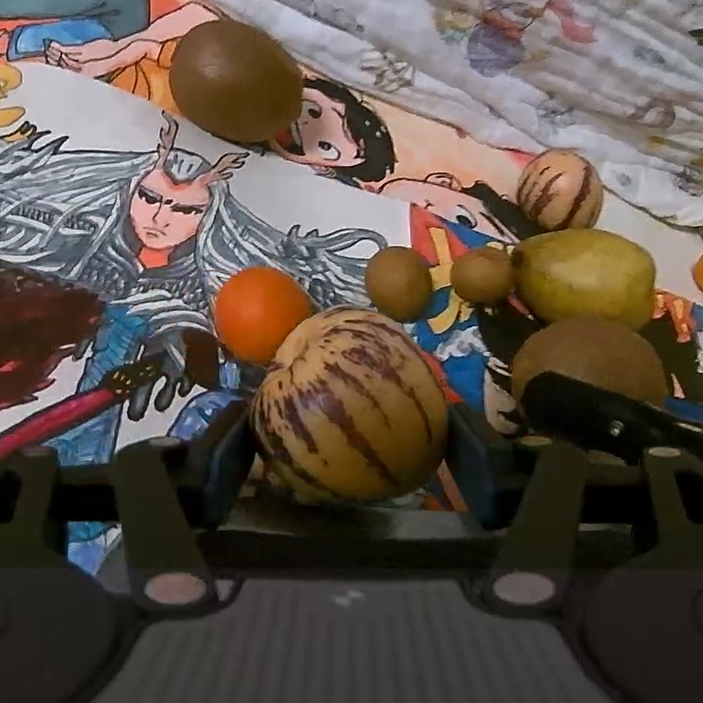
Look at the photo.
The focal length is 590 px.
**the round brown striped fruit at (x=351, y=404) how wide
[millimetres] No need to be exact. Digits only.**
46

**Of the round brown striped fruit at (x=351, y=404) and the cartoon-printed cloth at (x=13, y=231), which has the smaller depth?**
round brown striped fruit

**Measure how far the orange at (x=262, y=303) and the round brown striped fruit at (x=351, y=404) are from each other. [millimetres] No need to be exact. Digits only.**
68

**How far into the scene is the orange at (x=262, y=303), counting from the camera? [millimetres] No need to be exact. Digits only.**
188

